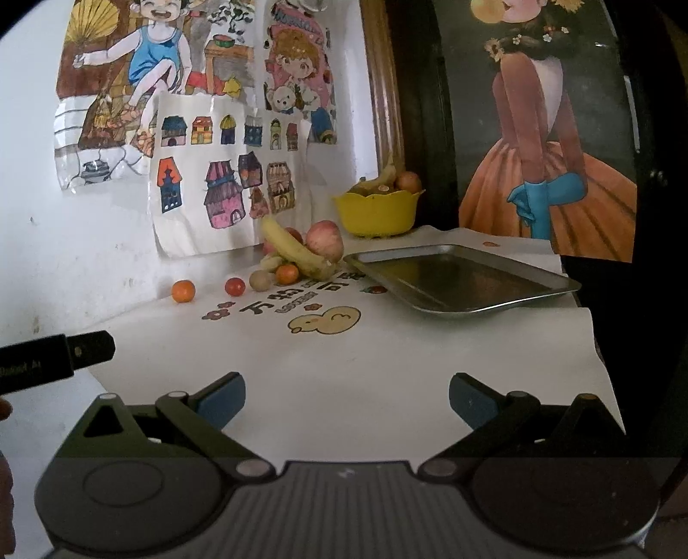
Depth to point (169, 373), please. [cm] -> 21.9 cm
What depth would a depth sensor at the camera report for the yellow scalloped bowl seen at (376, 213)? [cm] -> 65.5 cm
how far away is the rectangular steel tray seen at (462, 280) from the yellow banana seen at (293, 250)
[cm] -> 22.7 cm
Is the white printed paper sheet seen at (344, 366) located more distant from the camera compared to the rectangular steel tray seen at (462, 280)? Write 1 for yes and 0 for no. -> 0
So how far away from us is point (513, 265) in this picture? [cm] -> 38.3 cm
